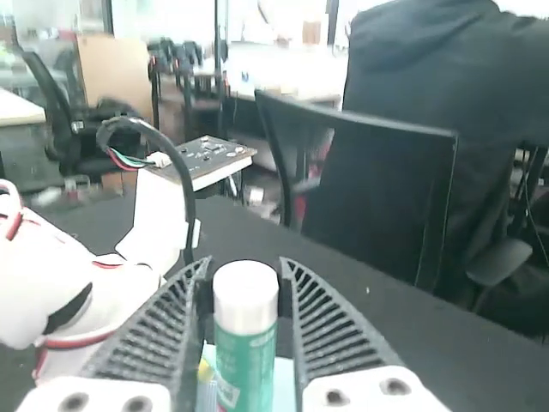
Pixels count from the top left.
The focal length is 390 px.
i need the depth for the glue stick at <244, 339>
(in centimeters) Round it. 12 cm.
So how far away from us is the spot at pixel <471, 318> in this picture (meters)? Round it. 0.43 m.
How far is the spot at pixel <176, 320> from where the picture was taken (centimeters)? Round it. 10 cm.
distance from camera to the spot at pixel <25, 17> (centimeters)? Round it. 259 cm.
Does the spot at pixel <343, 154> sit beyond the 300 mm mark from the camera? Yes.
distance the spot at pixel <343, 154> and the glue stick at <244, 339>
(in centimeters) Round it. 65 cm.
